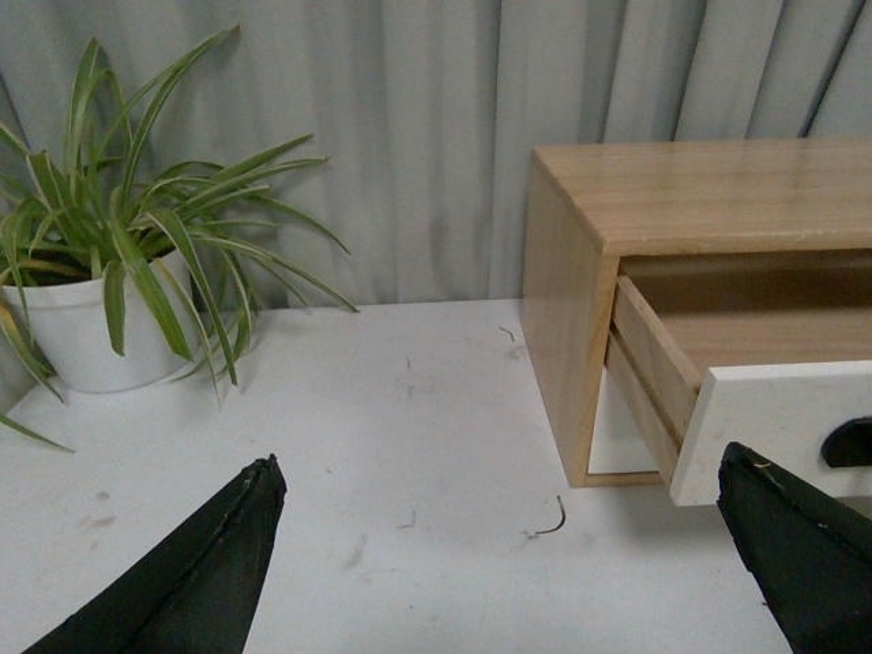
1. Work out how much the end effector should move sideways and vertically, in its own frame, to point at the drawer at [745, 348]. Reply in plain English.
The gripper should go 19.7 cm to the right and 11.8 cm down.
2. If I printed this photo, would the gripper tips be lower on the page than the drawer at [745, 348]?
Yes.
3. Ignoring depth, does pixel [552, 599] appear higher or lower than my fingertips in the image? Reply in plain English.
Pixel [552, 599] is lower in the image.
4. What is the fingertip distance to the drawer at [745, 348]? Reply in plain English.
Distance is 32.3 cm.
